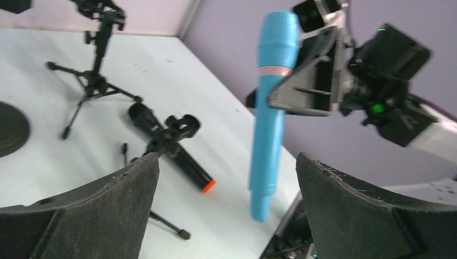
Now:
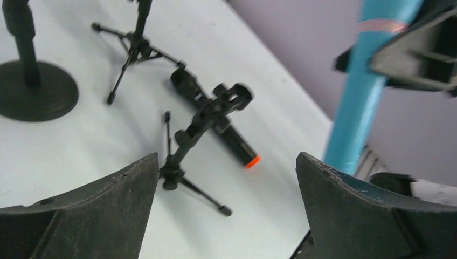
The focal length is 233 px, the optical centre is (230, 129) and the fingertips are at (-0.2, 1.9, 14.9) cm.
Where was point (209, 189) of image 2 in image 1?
[167, 214]
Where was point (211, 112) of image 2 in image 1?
[162, 140]
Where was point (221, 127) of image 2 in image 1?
[172, 152]
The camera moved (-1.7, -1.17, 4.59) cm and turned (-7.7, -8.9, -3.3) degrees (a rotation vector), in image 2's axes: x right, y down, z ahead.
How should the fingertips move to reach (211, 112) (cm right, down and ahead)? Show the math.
Match in image 1: (162, 140)
Lens distortion: small
Corrected for the turn = (162, 140) rotated by (7.7, 8.9, 3.3) degrees = (200, 106)
Parallax in x = 200 - 211 = -11 px
Pixels from centre = 200 - 230 = -30 px
Depth = (focal length × move right - pixels from centre × move ahead) / parallax = (233 × (-1.7) - (-30) × 4.59) / (-11) = (-396.1 - (-137.7)) / (-11) = -258.4 / (-11) = 23.5 cm
Right of the camera = (x - centre x) × depth / focal length = (211 - 230) × 23.5 / 233 = -1.9 cm
Down from the camera = (y - centre y) × depth / focal length = (112 - 129) × 23.5 / 233 = -1.7 cm
From the fingertips = (right, down, depth) - fingertips = (-1.9, -1.7, 23.5) - (-0.2, 1.9, 14.9) = (-1.7, -3.6, 8.6) cm
Would the fingertips close on that exact spot? no
